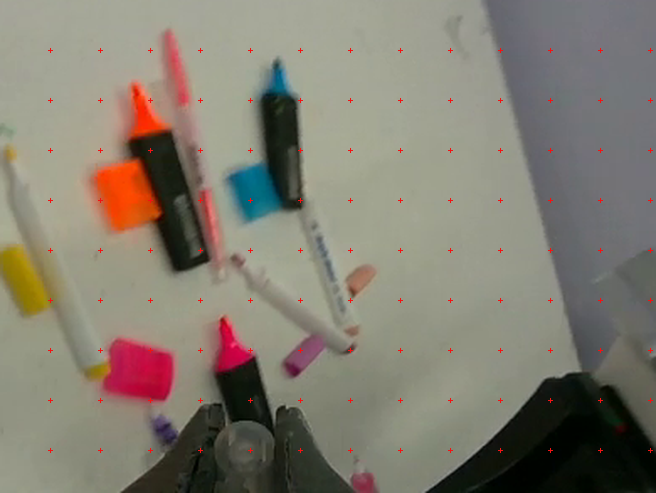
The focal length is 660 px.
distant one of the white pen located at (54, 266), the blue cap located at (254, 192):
The blue cap.
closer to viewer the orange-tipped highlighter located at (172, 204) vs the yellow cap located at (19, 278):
The yellow cap.
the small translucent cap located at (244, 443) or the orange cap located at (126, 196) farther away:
The orange cap.
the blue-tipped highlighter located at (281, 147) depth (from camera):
16 inches.
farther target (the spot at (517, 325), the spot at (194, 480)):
The spot at (517, 325).
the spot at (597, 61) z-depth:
29 inches.
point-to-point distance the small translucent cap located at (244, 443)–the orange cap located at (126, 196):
9 inches.
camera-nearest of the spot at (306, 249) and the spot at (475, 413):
The spot at (306, 249).
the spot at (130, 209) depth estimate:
13 inches.
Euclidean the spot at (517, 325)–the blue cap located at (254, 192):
14 inches.
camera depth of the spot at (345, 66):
20 inches.
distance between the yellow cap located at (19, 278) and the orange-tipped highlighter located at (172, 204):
4 inches.
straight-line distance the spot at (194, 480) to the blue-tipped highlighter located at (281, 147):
13 inches.
